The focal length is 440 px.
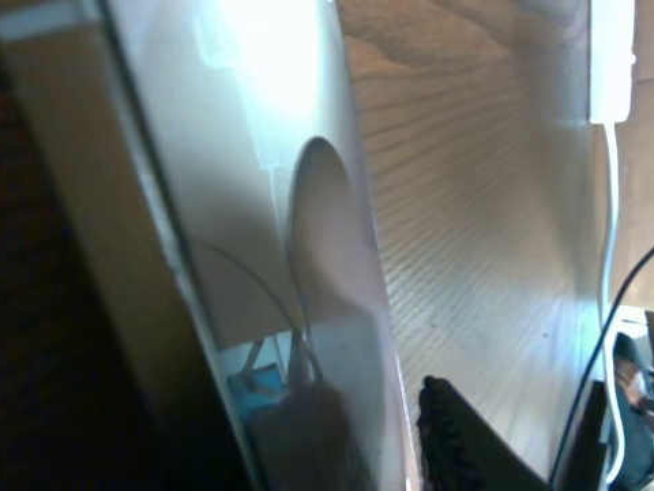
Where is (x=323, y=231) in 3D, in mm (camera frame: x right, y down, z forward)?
(-1, -3, 100)

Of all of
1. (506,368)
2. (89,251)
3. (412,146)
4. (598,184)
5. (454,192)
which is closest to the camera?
(89,251)

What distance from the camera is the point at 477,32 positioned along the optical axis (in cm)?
16.6

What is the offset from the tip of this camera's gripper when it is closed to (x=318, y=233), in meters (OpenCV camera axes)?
(-0.008, -0.037, 0.003)

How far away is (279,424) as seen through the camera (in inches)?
3.55

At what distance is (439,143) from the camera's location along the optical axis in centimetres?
14.8

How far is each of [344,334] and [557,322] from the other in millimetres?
278

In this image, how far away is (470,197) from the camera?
174 mm

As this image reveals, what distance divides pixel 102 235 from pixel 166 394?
0.093ft

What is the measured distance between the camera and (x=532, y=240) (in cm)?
25.2

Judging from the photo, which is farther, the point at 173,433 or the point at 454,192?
the point at 454,192

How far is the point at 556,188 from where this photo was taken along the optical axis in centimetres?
29.0

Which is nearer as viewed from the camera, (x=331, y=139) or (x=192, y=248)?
(x=192, y=248)

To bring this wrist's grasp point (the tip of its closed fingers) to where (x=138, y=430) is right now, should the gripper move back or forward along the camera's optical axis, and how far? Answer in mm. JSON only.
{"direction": "back", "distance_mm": 21}

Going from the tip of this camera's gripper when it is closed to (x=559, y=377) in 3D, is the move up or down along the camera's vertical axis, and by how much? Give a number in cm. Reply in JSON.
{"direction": "down", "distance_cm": 7.2}

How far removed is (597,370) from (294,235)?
55.7cm

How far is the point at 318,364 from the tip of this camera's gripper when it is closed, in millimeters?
12

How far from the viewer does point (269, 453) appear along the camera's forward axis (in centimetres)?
8.5

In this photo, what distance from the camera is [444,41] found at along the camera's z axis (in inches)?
5.74

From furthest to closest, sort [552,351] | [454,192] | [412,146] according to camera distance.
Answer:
1. [552,351]
2. [454,192]
3. [412,146]

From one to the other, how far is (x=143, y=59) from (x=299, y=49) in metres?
0.03

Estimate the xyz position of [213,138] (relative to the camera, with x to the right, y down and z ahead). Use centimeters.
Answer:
(-1.9, -1.8, 7.5)

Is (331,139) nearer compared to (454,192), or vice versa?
(331,139)

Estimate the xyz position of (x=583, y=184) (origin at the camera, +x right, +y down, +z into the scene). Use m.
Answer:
(0.226, -0.053, 0.372)

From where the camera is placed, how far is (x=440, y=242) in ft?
0.51

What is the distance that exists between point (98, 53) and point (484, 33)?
0.16 metres

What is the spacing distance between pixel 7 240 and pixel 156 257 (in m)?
0.02
